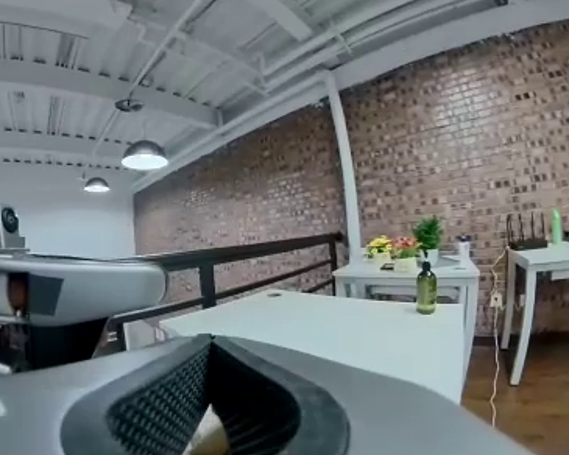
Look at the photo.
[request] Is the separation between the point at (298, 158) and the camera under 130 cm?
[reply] No
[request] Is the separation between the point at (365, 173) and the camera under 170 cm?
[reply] No
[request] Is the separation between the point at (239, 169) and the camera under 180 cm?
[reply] No
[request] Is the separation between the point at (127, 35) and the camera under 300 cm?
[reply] Yes
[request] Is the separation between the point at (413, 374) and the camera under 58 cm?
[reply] Yes
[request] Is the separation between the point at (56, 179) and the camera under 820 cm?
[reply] Yes
